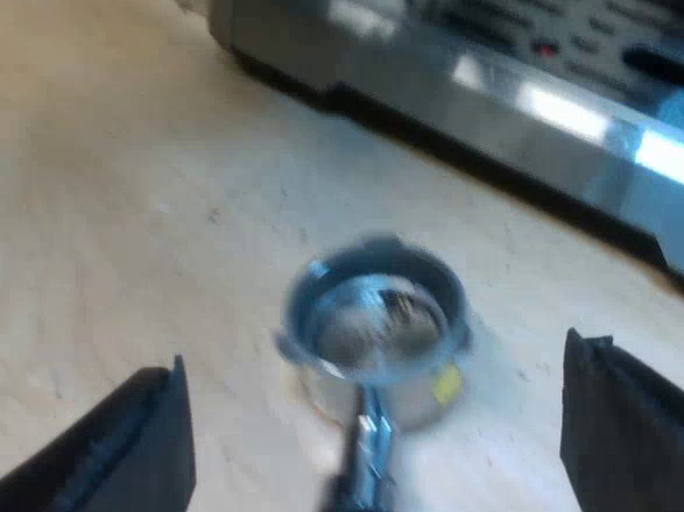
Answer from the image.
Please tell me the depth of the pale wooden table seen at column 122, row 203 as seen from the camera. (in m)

Roughly 0.31 meters from the viewpoint.

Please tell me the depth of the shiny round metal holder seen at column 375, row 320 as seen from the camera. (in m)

Its depth is about 0.25 meters.

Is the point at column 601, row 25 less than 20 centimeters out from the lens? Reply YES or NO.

NO

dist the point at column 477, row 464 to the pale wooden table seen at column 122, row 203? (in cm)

My estimate is 18 centimeters.

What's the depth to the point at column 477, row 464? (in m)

It's 0.24 meters away.

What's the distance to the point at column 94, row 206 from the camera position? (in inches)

The point at column 94, row 206 sits about 12 inches away.

